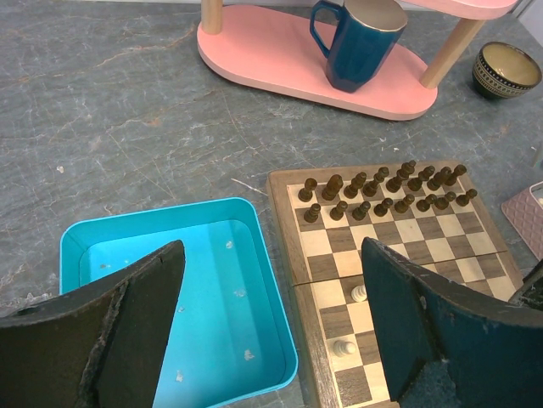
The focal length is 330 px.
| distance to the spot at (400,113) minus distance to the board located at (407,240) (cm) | 10.3 |
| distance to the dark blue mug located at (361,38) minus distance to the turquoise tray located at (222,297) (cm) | 6.2 |
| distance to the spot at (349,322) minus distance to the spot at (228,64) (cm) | -14.3 |
